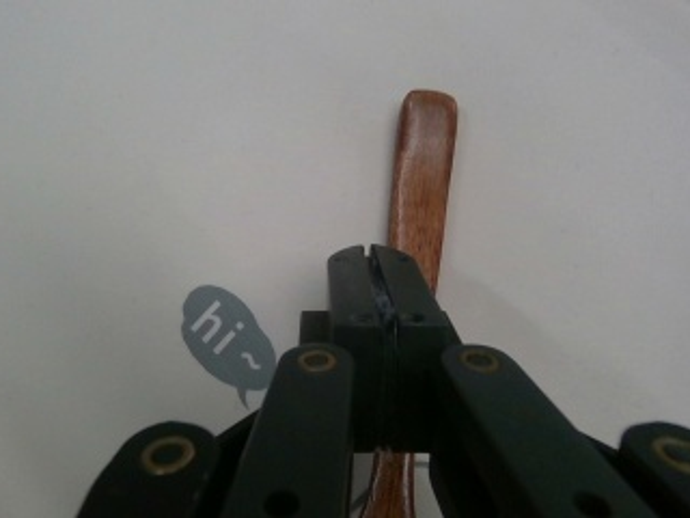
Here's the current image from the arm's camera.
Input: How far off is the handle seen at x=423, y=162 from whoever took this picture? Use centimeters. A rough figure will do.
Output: 13
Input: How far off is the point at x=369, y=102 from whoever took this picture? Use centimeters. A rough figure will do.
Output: 14
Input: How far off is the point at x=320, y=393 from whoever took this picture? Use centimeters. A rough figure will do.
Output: 6
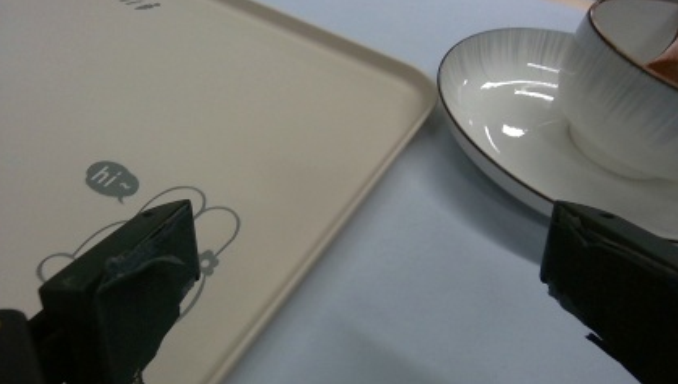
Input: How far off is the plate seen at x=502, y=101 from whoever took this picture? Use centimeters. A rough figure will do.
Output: 24
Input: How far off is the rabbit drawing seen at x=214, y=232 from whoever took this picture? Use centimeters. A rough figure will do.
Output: 17
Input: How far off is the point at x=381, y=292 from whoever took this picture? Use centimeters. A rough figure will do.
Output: 16
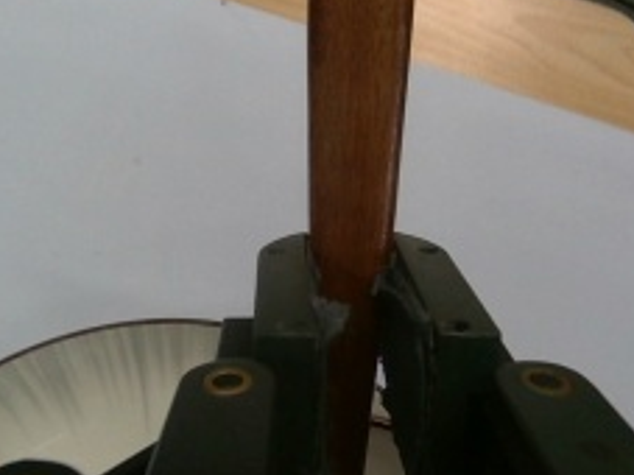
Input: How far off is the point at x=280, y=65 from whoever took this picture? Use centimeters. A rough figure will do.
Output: 25
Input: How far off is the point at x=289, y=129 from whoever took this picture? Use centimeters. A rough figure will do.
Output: 24
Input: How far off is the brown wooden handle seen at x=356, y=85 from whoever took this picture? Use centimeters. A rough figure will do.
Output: 8
